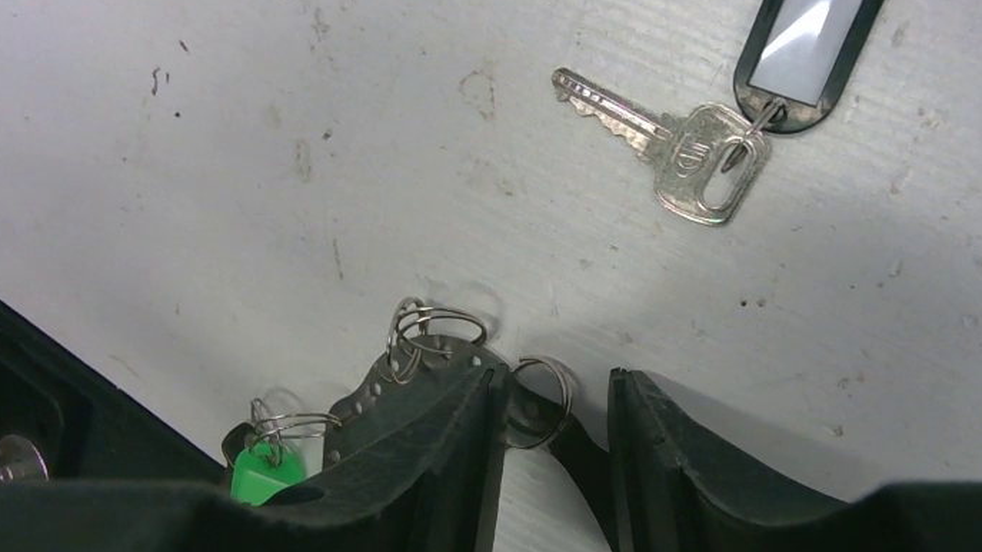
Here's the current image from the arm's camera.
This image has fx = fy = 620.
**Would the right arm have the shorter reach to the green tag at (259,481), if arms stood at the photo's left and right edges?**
no

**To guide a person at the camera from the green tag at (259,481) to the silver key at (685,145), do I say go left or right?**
right

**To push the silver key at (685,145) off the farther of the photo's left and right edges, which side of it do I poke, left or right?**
right

